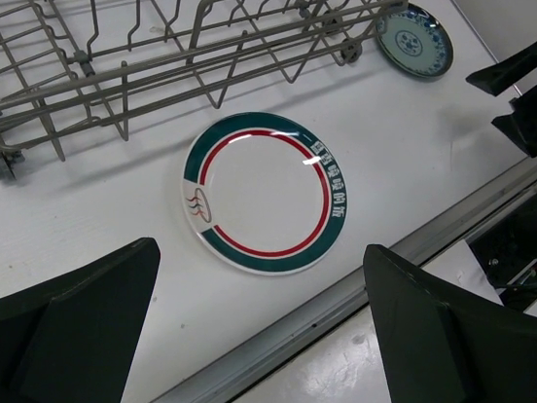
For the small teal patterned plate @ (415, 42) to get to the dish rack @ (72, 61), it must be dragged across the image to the left.
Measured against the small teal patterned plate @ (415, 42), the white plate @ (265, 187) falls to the left in the image.
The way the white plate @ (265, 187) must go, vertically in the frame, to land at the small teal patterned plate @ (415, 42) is up.
